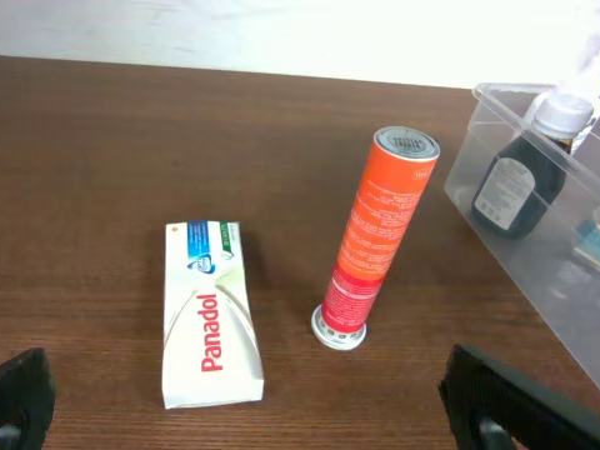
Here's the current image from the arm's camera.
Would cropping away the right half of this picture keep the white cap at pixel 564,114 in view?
No
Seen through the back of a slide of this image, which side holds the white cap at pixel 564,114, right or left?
Left
